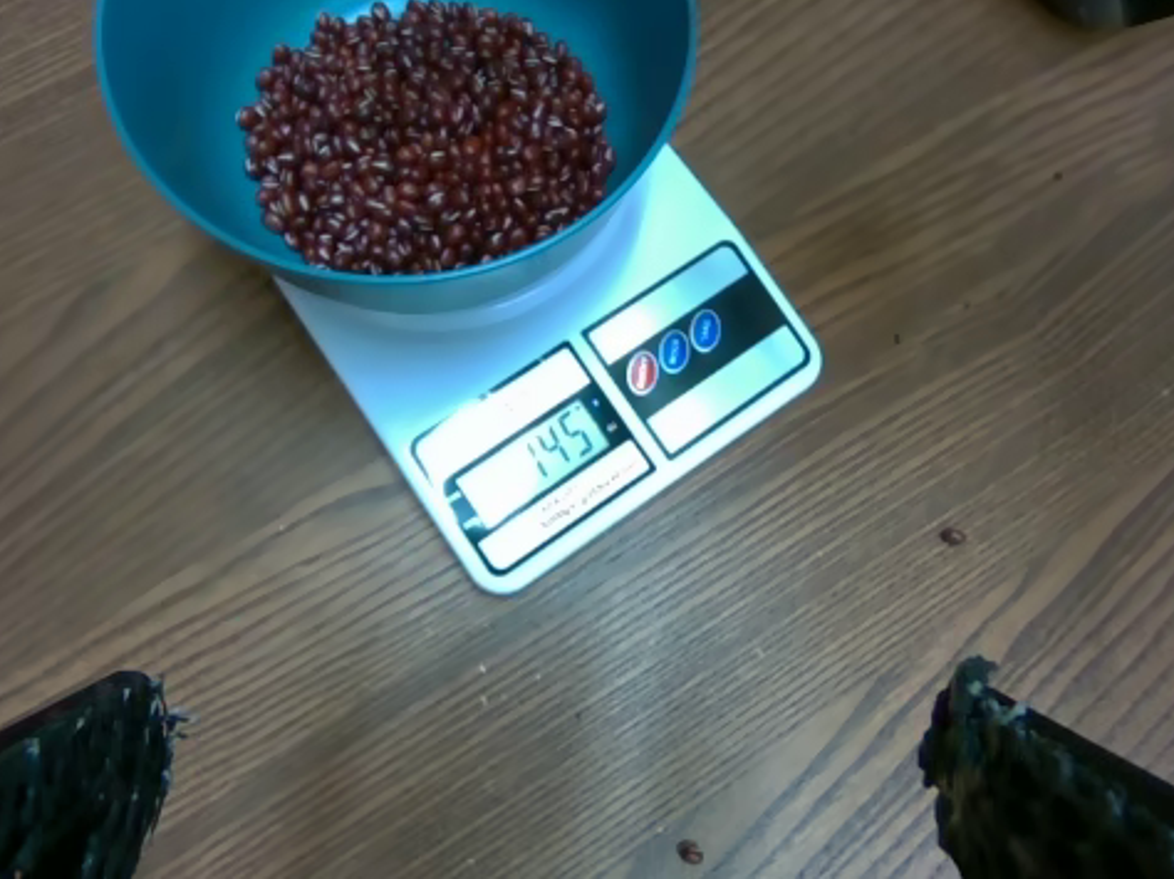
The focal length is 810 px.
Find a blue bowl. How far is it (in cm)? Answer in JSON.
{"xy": [186, 38], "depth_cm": 24.8}
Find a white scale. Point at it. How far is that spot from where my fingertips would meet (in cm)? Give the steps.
Where the fingertips would meet: at (552, 720), depth: about 9.5 cm
White scale: at (548, 399), depth: about 28.4 cm
Forward = object depth - fingertip depth = 28.4 - 9.5 = 18.9 cm
Right of the fingertips: about -0.3 cm
Down from the fingertips: about -4.6 cm
Total distance = sqrt(forward^2 + right^2 + down^2) = sqrt(18.9^2 + (-0.3)^2 + (-4.6)^2) = 19.5 cm
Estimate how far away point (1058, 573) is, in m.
0.30
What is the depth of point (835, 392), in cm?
31.0
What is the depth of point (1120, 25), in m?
0.36
